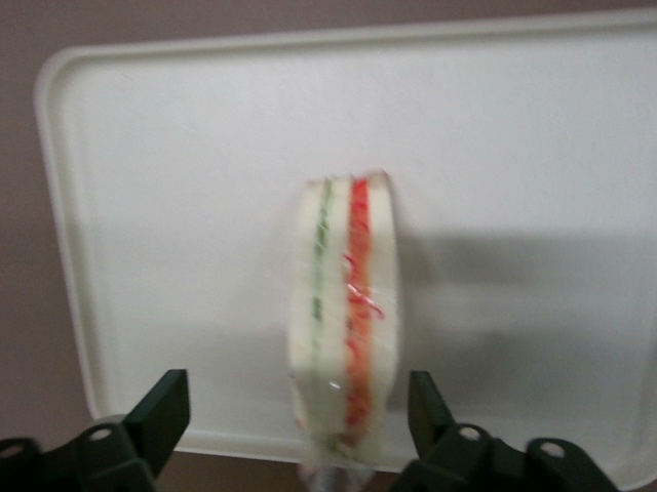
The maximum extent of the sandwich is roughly 14.6 cm.
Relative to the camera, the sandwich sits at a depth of 17.5 cm.
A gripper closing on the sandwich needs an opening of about 5.0 cm.
